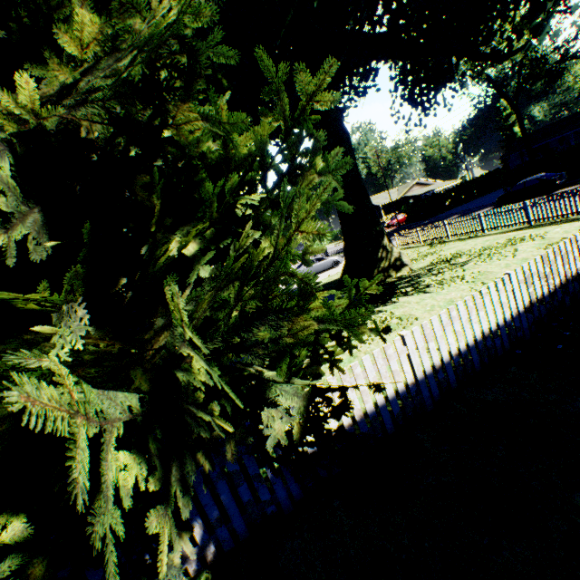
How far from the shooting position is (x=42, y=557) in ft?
6.15

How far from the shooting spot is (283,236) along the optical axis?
123 inches

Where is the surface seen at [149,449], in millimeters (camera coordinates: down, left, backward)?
(1043, 918, -1901)

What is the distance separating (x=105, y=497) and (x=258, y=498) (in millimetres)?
4082

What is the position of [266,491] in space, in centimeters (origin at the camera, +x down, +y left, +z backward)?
(282, 32, -406)

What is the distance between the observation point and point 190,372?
1.96 m

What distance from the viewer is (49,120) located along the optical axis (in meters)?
2.21

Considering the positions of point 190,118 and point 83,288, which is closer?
point 190,118

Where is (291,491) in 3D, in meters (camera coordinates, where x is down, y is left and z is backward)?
(2.91, -0.02, -4.19)

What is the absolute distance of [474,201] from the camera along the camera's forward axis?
41.4 metres

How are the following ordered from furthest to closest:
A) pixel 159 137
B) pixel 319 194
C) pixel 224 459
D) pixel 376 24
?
1. pixel 376 24
2. pixel 224 459
3. pixel 159 137
4. pixel 319 194

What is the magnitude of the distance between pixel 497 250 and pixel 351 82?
1581 cm

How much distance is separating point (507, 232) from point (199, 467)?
18.7 metres

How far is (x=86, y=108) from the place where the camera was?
2088 mm

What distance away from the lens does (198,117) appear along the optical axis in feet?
6.66

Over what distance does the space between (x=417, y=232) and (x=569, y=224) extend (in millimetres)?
9813

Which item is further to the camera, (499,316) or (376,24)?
(376,24)

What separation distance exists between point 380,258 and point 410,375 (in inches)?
445

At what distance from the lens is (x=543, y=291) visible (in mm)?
6234

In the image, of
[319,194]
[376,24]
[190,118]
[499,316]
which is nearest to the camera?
[319,194]

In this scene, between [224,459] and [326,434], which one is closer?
[326,434]

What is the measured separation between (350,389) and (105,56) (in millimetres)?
4746

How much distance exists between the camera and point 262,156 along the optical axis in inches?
114
